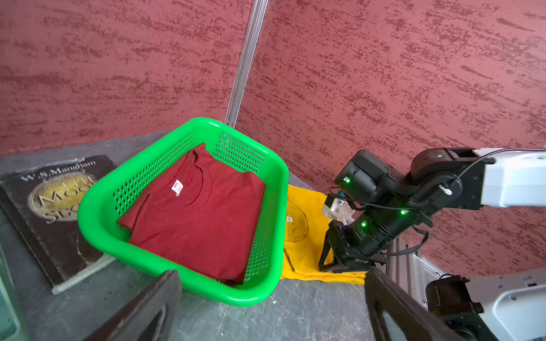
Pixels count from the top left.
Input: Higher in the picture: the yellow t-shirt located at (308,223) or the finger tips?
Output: the yellow t-shirt located at (308,223)
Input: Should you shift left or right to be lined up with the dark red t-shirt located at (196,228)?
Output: left
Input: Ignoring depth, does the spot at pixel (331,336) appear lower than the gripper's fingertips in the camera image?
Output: yes
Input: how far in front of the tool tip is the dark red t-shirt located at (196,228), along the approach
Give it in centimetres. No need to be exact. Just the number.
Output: 20
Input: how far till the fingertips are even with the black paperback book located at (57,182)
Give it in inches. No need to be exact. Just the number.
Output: 9
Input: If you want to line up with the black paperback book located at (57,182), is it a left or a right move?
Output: left
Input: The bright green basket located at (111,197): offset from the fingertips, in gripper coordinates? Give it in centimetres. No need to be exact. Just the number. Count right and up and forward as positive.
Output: [-21, -6, 15]
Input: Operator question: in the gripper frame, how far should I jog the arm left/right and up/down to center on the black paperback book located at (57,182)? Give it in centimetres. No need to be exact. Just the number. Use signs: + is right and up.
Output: [-37, -8]
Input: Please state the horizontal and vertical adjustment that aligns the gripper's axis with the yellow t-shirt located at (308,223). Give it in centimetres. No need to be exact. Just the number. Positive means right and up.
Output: [10, -25]
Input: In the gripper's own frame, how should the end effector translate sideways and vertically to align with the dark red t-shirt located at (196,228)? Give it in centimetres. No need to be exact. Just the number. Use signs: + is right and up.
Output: [-14, -16]
